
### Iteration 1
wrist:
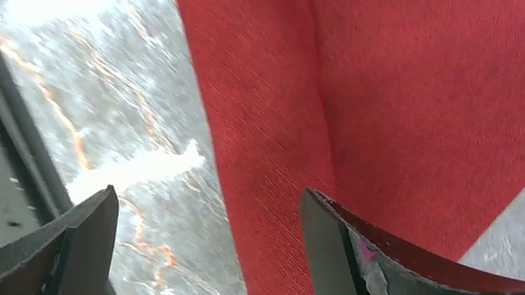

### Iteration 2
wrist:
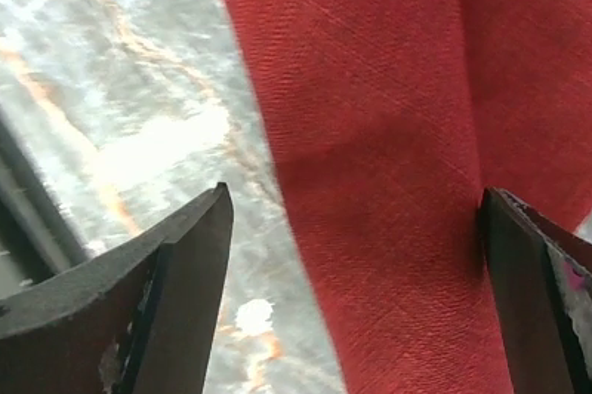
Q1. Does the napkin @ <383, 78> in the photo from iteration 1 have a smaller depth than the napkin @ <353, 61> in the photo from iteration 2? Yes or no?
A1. no


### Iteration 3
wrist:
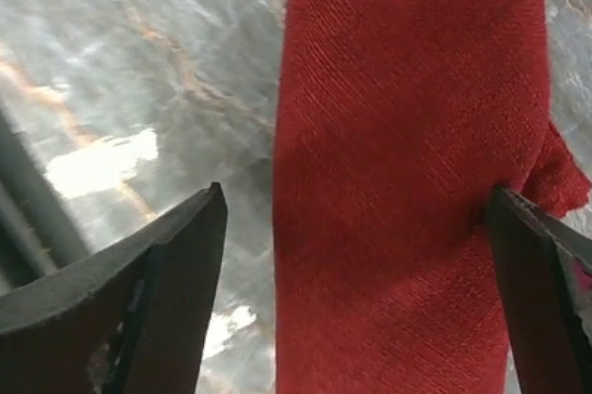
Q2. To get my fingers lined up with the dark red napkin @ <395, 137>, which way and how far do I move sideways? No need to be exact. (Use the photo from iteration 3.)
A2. right 10 millimetres

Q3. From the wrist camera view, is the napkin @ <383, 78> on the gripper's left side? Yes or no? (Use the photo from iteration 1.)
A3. no

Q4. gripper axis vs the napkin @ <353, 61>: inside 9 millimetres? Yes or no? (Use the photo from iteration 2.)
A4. no

